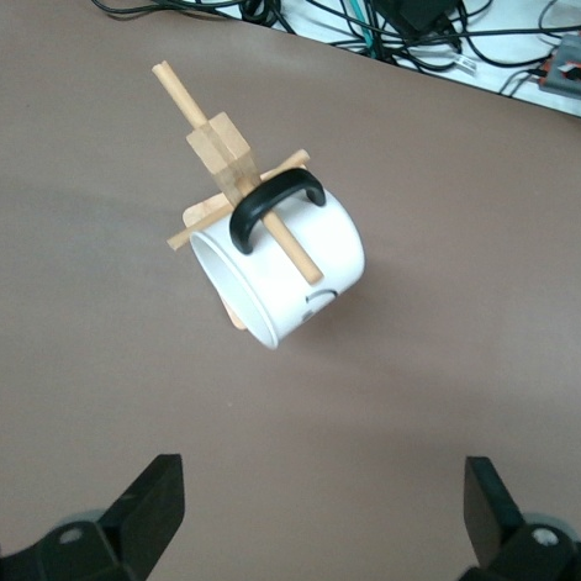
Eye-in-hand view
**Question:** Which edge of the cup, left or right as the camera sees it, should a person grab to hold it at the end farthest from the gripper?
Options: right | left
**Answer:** left

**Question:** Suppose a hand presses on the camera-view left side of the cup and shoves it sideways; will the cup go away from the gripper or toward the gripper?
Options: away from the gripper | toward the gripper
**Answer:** toward the gripper

